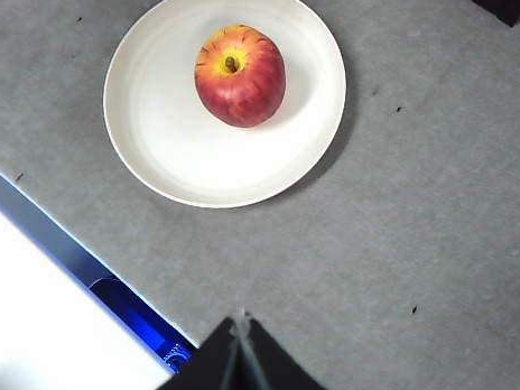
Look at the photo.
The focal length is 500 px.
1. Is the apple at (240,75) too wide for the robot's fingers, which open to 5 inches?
no
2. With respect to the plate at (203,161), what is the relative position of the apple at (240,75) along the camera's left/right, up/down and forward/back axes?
1.2 inches to the right, then 2.2 inches up, then 2.0 inches back
